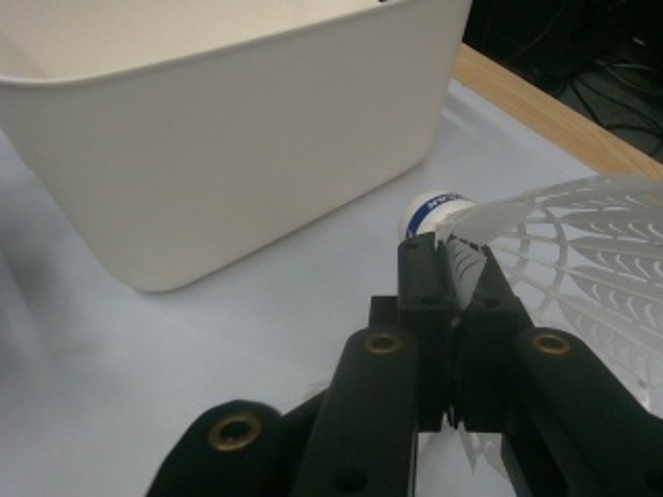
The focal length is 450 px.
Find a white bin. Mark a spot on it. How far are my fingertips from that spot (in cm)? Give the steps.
Where the fingertips would meet: at (430, 273), depth ≈ 11.2 cm
White bin: at (214, 133), depth ≈ 19.7 cm
Ahead = object depth − fingertip depth = 19.7 − 11.2 = 8.5 cm
Right of the fingertips ≈ -8.8 cm
Down from the fingertips ≈ -5.7 cm
Total distance = √(ahead² + right² + down²) = √(8.5² + (-8.8)² + (-5.7)²) = 13.5 cm
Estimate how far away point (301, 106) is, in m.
0.220
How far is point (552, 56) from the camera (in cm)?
145.7
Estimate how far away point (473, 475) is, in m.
0.225
